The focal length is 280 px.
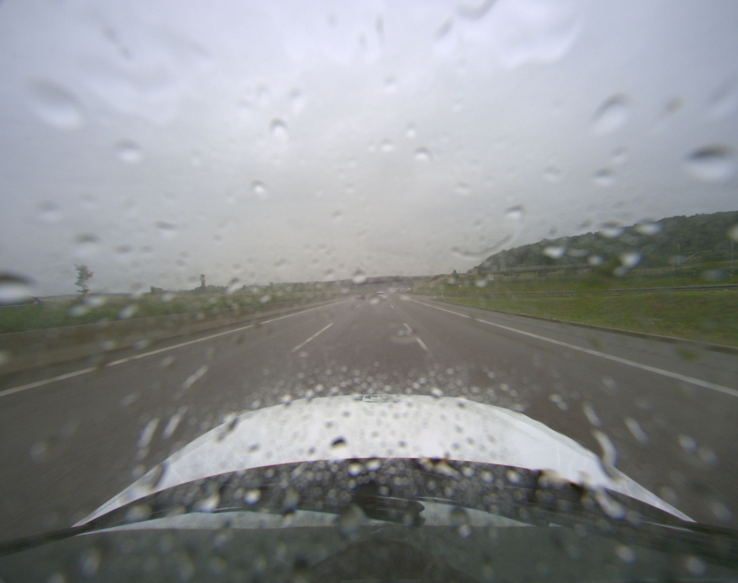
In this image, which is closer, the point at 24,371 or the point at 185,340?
the point at 24,371

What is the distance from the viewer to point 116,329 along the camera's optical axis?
25.1 feet

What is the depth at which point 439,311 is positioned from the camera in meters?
19.6

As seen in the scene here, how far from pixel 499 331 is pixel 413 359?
5.71 meters

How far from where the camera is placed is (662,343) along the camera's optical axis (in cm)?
734

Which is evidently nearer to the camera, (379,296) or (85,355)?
(85,355)

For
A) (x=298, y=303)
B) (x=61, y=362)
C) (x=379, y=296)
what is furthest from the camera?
(x=379, y=296)

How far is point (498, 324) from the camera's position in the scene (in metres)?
12.1

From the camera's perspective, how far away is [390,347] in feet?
24.2

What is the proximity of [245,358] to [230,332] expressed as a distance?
17.6 ft

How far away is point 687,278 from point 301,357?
32.2m

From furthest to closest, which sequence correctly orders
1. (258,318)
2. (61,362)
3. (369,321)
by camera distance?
(258,318), (369,321), (61,362)

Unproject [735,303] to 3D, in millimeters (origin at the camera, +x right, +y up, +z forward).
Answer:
(12412, -478, 9477)

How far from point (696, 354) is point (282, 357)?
9305 mm

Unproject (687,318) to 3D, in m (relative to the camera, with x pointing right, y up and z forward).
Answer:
(11.72, -1.07, 10.33)

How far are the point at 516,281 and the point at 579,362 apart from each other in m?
47.2

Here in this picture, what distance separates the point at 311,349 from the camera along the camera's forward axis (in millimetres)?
7379

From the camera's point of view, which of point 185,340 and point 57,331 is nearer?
point 57,331

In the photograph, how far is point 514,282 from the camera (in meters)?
48.5

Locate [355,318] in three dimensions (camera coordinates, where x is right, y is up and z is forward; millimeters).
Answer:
(-1048, -1574, 15328)

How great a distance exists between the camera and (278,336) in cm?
974

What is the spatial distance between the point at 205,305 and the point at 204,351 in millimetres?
6236

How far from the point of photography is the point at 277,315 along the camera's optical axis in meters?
18.6
